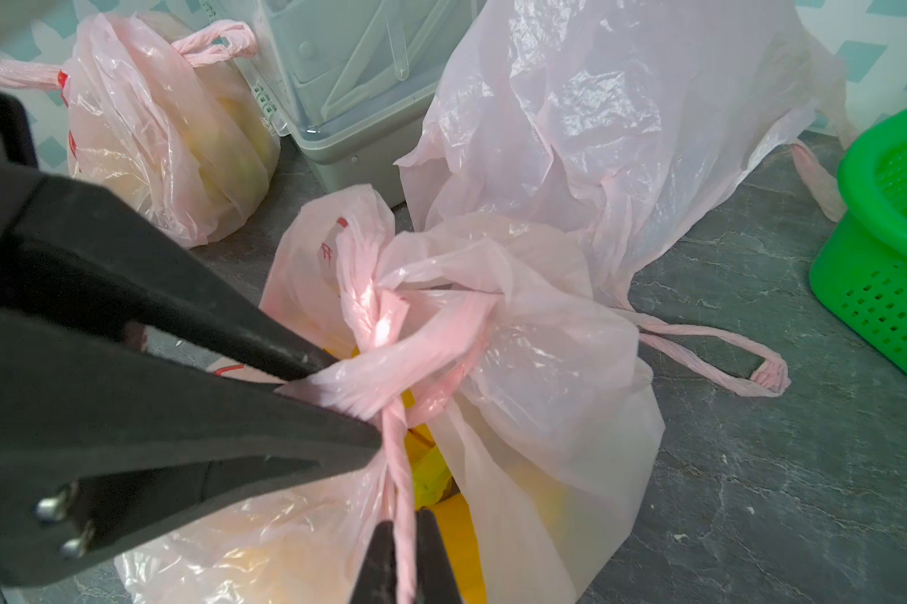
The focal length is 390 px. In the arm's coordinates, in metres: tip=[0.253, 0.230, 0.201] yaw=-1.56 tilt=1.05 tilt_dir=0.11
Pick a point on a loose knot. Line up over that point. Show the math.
Loose knot: pixel (376, 316)
Spot straight below the gripper: (402, 553)
Gap right in the image: about -0.005 m
Gap up in the image: about 0.055 m
Image right, in the arm's axes = (cos(yaw), sin(yaw)) = (cos(-1.56), sin(-1.56)) = (0.011, -1.000)
Image up, in the arm's axes = (-sin(yaw), cos(yaw)) = (1.000, 0.011)
Move = gap right * image right + gap up * image up = -0.005 * (0.011, -1.000) + 0.055 * (1.000, 0.011) = (0.055, 0.006) m
Goal = tip + move = (0.253, 0.230) + (0.055, 0.006) = (0.308, 0.236) m
Distance to move = sqrt(0.055^2 + 0.006^2) = 0.055 m
Lined up before moving (within 0.02 m)? 0.055 >= 0.02, so no
